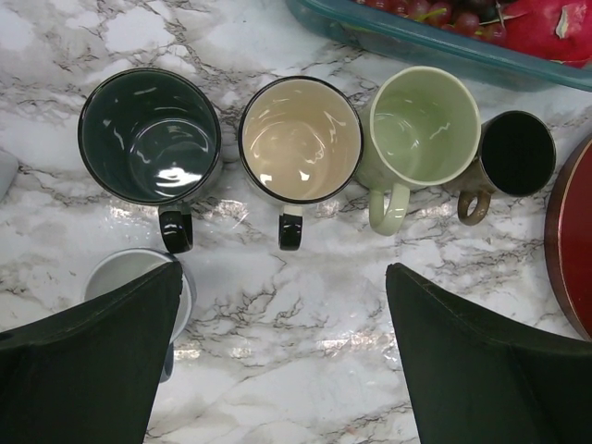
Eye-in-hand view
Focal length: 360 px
- need to line the fingers up with the dark mug @ (151, 138), which way, left or right?
- Left.
- What is the current distance between the fingertips and the red plate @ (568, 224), in m?
- 0.366 meters.
- Measured only along the gripper's pointing direction, how far away from the fingertips is the dark mug @ (151, 138), in m?
- 0.175 meters.
